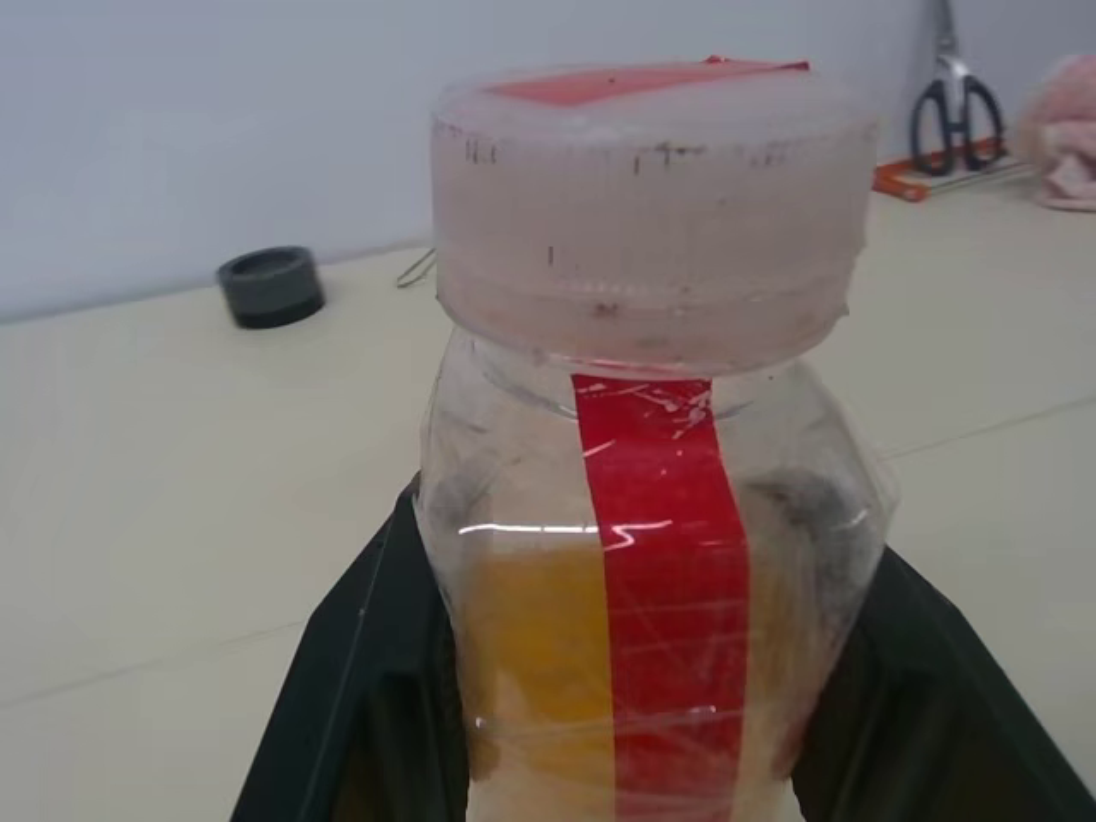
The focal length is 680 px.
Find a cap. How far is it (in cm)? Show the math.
Pixel: (271, 290)
Edges: (226, 300), (315, 275)
Size in the image = √((315 - 226)² + (300 - 275)²) = 92 px
True size ≈ 5.9 cm
Depth = focal length × true size / size in the image = 680 × 5.9 / 92 = 43.6 cm
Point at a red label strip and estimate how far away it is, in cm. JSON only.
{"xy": [672, 531], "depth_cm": 5.9}
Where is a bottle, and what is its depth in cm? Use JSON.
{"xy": [634, 663], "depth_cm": 6.1}
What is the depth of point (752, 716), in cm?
6.4
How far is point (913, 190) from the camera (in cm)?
54.2
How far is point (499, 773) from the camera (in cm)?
7.0
